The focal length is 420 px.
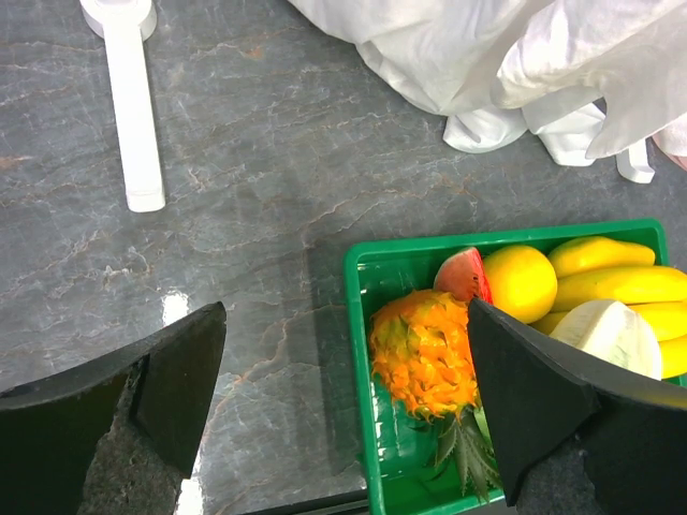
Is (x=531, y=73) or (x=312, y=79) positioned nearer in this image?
(x=531, y=73)

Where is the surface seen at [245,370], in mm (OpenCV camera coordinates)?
(-96, 103, 388)

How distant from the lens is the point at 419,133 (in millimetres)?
457

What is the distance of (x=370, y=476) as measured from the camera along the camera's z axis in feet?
1.150

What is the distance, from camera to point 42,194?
13.94 inches

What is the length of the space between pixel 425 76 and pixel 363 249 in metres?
0.153

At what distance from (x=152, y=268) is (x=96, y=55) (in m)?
0.199

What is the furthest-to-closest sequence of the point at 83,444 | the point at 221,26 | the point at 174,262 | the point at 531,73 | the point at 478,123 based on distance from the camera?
the point at 478,123 > the point at 221,26 > the point at 174,262 > the point at 531,73 > the point at 83,444

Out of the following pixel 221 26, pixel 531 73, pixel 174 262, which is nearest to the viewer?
pixel 531 73

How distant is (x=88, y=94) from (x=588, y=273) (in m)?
0.505

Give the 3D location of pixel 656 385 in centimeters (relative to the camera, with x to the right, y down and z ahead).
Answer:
(5.8, 2.4, 7.8)

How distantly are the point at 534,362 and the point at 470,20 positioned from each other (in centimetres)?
27.5

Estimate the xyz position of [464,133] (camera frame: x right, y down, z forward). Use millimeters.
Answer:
(124, -136, 454)

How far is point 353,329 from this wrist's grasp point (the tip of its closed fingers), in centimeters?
21.2

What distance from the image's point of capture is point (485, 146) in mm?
456

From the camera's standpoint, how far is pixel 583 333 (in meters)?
0.345

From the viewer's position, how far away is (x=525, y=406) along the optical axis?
10.0 cm

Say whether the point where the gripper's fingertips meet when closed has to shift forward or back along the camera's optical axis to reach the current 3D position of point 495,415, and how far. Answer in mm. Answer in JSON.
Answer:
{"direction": "back", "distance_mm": 29}

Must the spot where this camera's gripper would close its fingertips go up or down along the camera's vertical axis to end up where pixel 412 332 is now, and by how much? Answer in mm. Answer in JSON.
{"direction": "down", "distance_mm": 39}

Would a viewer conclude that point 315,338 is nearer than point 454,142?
Yes

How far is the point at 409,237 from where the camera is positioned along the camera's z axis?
1.454ft

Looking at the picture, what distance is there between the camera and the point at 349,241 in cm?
42.5

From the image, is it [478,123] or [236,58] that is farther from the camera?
[478,123]

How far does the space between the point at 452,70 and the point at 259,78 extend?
19.2cm

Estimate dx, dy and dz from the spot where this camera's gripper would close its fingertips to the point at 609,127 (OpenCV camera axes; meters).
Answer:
(0.175, -0.107, 0.129)

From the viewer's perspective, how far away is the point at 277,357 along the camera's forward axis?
397 millimetres

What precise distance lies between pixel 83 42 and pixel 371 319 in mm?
359
